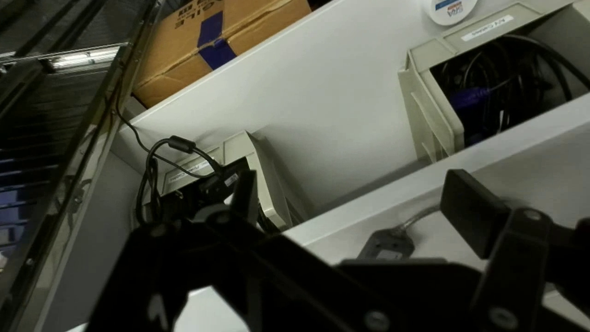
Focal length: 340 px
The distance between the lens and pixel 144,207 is 47.9 cm.
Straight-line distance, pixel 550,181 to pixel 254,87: 38.0 cm.
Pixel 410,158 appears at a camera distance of 62.0 cm.
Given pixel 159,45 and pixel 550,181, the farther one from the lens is pixel 159,45.
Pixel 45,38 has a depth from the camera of 69.4 cm.
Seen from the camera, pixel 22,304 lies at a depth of 27.5 cm.
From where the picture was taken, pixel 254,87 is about 49.6 cm away.
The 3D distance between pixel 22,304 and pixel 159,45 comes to 53.8 cm.
